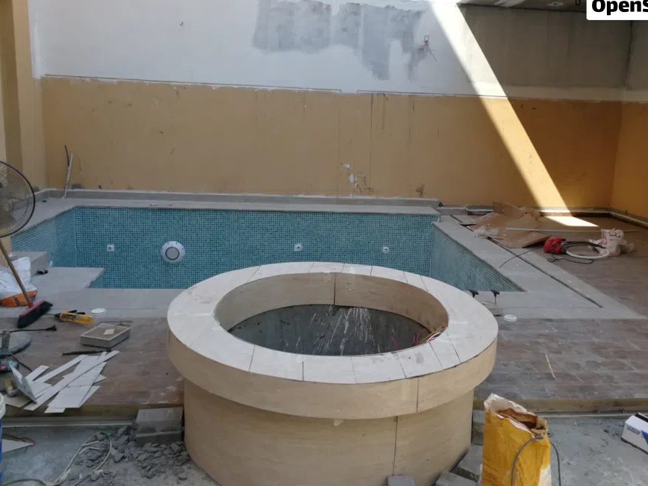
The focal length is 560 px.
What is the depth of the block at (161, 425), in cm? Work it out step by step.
Endpoints: (134, 424), (183, 424)
Physical span ≈ 22.3 cm
Span in the image = 183 − 134 = 49 px
Depth = focal length × physical span ÷ span in the image = 560 × 22.3 ÷ 49 = 254.9 cm
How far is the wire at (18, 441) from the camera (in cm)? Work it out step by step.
Endpoints: (5, 447), (34, 441)
Physical span ≈ 12.7 cm
Span in the image = √((34 − 5)² + (447 − 441)²) = 30 px
Depth = focal length × physical span ÷ span in the image = 560 × 12.7 ÷ 30 = 237.1 cm
